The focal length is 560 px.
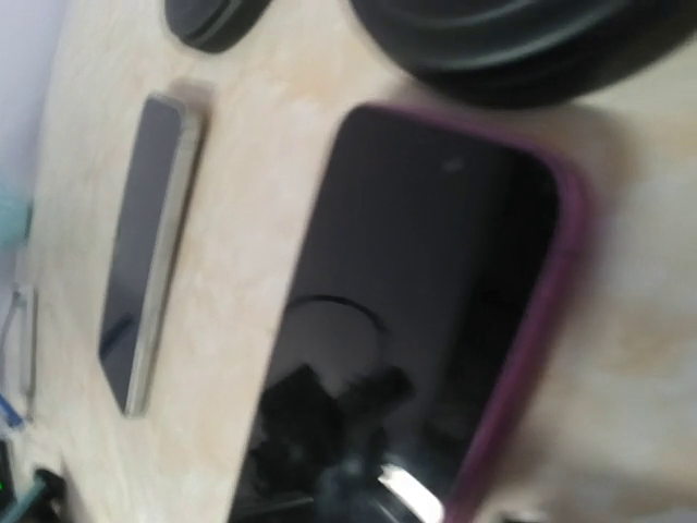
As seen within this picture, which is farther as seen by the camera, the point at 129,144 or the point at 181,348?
the point at 129,144

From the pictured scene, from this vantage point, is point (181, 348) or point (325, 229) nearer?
point (325, 229)

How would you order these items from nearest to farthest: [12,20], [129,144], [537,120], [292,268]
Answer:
1. [537,120]
2. [292,268]
3. [129,144]
4. [12,20]

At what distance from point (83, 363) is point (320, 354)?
0.27m

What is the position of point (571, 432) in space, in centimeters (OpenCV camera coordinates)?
(3.9, 2.9, 8.9)

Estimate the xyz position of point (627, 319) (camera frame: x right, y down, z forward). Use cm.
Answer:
(4.6, 0.9, 8.4)

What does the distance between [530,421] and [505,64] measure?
64 mm

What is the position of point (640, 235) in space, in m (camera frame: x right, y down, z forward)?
(0.048, -0.004, 0.083)

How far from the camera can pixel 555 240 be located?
85mm

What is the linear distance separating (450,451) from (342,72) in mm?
104

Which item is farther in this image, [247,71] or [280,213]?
[247,71]

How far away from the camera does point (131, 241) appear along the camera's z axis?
0.25 m

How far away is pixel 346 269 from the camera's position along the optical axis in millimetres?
127

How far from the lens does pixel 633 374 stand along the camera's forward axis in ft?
0.27

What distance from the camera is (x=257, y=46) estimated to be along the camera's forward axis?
19.2cm

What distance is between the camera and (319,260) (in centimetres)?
13.6

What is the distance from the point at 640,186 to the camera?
0.08 meters

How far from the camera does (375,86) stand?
0.453 ft

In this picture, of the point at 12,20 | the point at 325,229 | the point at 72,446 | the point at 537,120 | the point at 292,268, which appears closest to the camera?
the point at 537,120

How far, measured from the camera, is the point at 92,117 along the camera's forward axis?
40.0cm

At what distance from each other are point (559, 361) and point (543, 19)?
0.06m

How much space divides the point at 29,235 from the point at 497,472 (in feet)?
2.17

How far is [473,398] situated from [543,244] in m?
0.03
